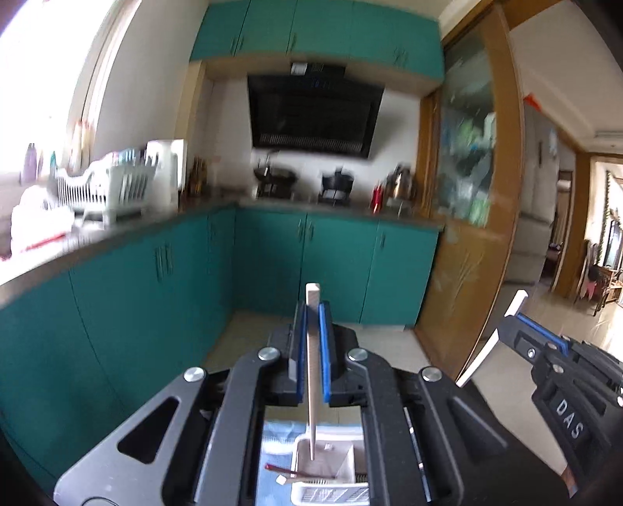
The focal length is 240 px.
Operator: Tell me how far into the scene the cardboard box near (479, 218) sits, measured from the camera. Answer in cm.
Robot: no cardboard box in this image
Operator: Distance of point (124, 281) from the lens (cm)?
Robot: 49.3
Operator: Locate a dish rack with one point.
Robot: (109, 187)
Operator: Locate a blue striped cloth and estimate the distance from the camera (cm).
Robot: (277, 436), 33.9cm
